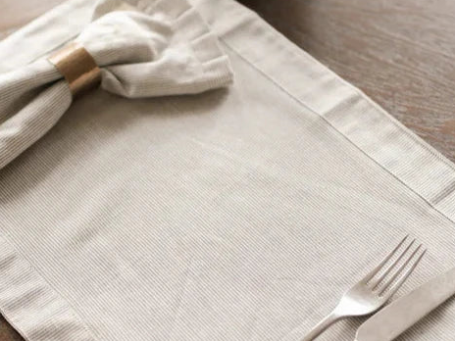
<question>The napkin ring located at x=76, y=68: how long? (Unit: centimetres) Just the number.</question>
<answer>4.2</answer>
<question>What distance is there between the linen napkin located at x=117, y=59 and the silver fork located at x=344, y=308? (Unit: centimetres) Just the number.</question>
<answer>28.8</answer>
